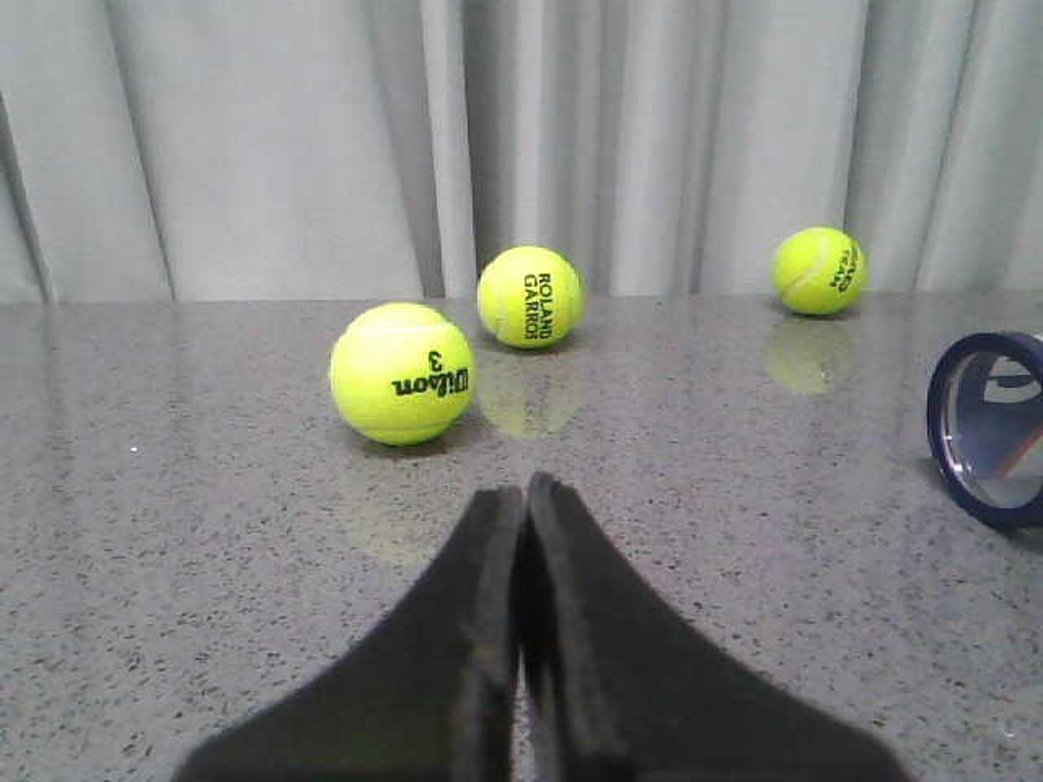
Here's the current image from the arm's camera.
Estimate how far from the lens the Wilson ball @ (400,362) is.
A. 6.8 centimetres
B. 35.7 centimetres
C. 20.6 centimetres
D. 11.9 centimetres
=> B. 35.7 centimetres
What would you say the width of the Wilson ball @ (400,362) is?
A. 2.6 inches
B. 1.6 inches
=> A. 2.6 inches
